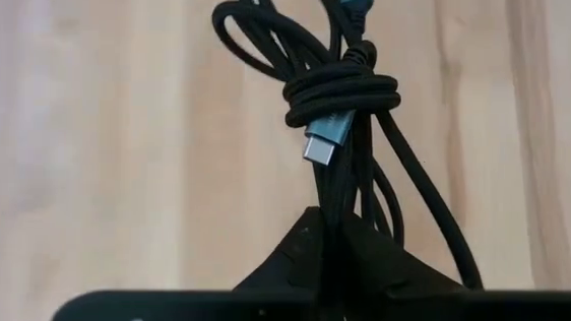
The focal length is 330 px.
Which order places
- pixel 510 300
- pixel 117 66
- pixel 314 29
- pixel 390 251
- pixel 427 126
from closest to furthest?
pixel 510 300
pixel 390 251
pixel 427 126
pixel 314 29
pixel 117 66

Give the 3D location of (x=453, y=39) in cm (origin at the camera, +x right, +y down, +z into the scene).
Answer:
(11.4, -8.2, 22.0)

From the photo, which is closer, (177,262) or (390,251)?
(390,251)

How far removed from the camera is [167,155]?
0.790 ft

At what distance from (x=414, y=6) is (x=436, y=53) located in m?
0.037

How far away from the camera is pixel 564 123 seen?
20.3 centimetres

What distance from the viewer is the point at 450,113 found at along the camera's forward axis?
0.702ft

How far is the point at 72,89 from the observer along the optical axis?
26.0cm

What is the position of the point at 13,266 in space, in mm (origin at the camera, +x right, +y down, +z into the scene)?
(-203, 79, 247)

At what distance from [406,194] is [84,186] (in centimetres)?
23.1

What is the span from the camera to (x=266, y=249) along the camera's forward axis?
0.725 feet

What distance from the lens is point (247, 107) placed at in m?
0.236

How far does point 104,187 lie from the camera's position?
0.245m

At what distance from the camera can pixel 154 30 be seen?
0.256 metres

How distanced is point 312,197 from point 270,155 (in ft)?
0.133

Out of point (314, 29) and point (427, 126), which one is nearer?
point (427, 126)

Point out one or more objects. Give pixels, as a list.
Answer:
- black USB-C cable (346,105)

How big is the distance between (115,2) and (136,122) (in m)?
0.100
